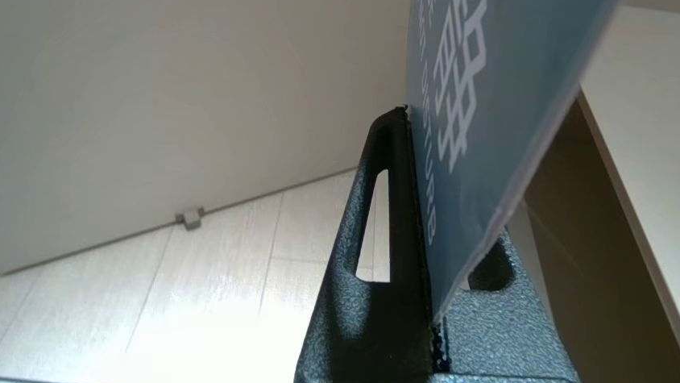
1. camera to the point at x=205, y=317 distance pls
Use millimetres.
Approx. 883 mm
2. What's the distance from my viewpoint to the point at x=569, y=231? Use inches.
Approx. 37.8 in
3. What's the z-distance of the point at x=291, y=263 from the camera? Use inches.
Approx. 37.6 in
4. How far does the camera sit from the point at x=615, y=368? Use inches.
Approx. 32.1 in
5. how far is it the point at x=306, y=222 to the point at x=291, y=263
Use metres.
Approx. 0.093 m
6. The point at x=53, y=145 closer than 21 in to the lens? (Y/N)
N
